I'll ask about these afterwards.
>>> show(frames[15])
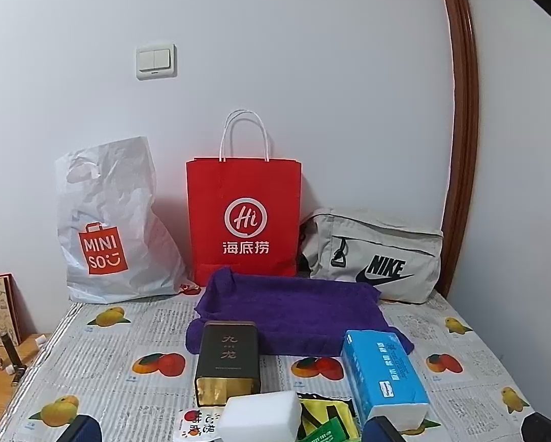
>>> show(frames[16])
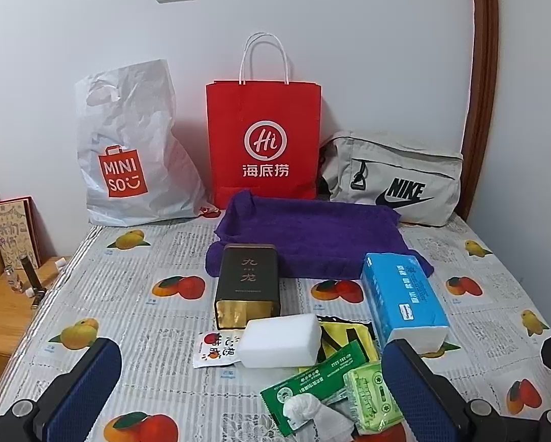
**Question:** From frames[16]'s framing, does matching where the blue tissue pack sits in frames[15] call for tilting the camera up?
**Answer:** yes

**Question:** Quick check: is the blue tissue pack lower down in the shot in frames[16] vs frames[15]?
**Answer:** no

